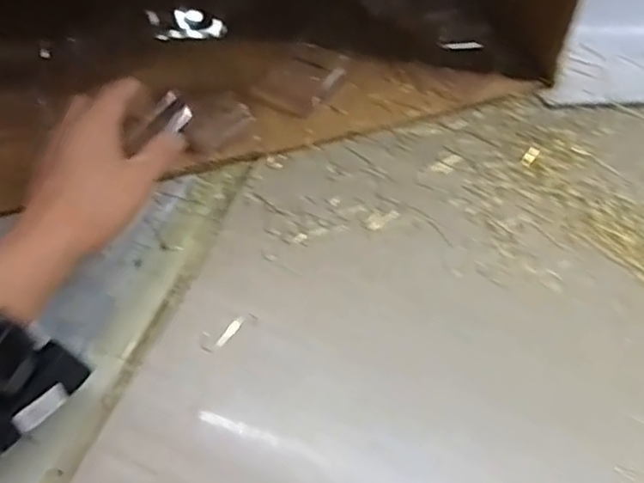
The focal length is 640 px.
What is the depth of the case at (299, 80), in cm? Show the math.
Edge pixels: (248, 94), (349, 57)
Real span ~ 10.1 cm
Span in pixels = sqrt((349 - 248)**2 + (94 - 57)**2) = 108 px
Distance from the camera = focal length * real span / span in pixels = 640 * 10.1 / 108 = 59.9 cm
